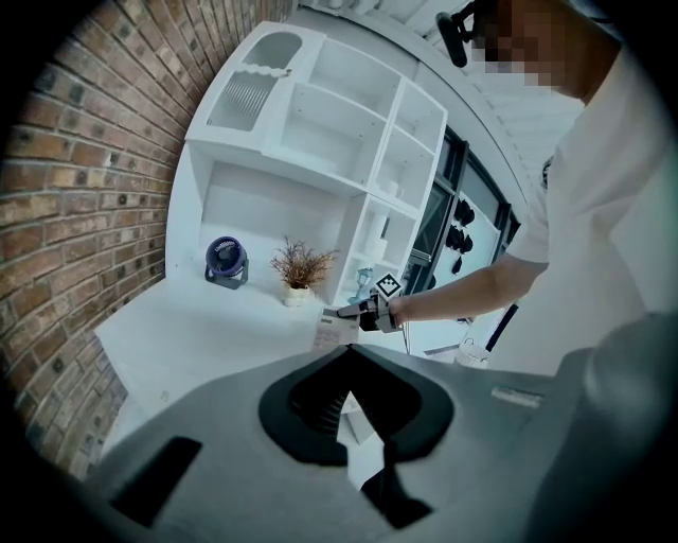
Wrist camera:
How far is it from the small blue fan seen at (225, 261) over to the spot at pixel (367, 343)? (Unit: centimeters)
Just about 60.4 centimetres.
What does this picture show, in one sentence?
It shows a wide-angle view of a person in a white shirt reaching over a white desk with shelves next to a brick wall.
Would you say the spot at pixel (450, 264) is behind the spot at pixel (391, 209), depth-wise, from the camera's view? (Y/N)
Y
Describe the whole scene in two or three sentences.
A white desk with a tall white shelving unit stands beside a brick wall, with a small fan and a pot of reddish-brown dried plants on it. On the right, a person in a white shirt reaches toward the desk with a device on their hand that carries a black-and-white square marker. Dark gripper parts fill the bottom of the wide-angle view.
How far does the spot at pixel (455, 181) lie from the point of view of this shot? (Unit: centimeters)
Approximately 140.4 centimetres.
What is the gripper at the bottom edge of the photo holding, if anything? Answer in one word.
Nothing
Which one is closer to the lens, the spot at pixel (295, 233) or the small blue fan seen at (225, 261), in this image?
The small blue fan seen at (225, 261) is nearer.
